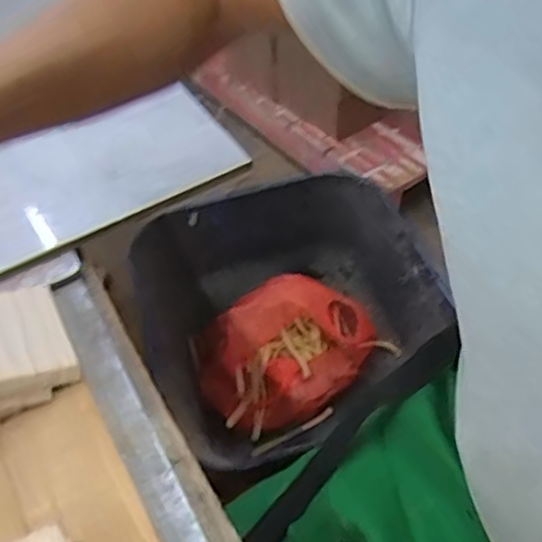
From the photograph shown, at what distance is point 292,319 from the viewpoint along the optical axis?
4.004 feet

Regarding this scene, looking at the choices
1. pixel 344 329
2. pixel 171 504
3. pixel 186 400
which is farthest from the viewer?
pixel 344 329

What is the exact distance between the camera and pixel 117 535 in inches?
14.45

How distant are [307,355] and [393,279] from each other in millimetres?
235

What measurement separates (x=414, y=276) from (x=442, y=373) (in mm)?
755

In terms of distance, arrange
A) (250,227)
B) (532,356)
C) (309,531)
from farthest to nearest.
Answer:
(250,227), (309,531), (532,356)

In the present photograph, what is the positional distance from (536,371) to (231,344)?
95.6 cm

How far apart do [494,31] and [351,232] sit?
1.237 m

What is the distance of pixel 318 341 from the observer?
1202 mm

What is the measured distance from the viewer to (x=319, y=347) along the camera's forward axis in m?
1.197

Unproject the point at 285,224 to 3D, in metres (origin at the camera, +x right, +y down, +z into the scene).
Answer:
(0.031, -0.101, 1.395)

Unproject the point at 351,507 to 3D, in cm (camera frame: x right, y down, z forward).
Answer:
(5.5, 16.2, 44.6)

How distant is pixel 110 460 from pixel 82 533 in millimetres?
46

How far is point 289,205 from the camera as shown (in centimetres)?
137.5

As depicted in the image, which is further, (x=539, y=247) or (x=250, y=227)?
(x=250, y=227)

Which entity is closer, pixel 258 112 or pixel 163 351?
pixel 163 351

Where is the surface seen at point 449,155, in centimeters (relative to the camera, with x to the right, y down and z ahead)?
(7.1, -4.6, 25.7)

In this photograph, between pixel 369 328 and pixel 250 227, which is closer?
pixel 369 328

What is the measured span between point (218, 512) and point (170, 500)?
30 mm

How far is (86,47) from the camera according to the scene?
34.9 centimetres

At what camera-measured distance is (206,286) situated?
1.358m

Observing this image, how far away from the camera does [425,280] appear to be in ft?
3.887

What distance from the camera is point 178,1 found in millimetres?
369
